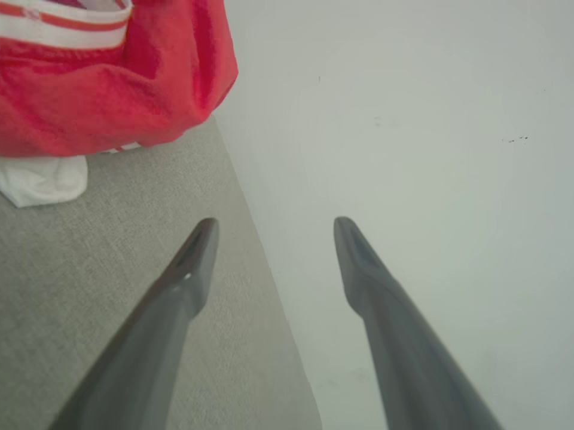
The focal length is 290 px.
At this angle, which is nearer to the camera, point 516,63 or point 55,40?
point 55,40

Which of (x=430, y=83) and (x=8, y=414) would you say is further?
(x=430, y=83)

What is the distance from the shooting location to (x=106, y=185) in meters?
0.184

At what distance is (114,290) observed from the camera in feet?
0.576

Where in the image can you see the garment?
(84, 90)

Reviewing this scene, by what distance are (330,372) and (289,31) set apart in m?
0.891

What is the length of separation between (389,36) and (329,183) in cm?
29.1

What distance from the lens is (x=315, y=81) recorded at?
0.545 metres

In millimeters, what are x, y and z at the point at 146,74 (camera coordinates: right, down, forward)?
(-65, -65, 133)

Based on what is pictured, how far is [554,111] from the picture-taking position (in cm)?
53.5

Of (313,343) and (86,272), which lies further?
(313,343)

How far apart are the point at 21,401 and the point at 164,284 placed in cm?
11.5

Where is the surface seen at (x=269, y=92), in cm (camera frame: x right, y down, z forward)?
(-3.4, -23.6, 55.9)

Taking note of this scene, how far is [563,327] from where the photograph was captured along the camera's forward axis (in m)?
0.751

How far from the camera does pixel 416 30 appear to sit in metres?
0.497

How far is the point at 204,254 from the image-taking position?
8.7 centimetres

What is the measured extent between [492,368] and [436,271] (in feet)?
1.334

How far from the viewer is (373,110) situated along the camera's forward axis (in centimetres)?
56.0
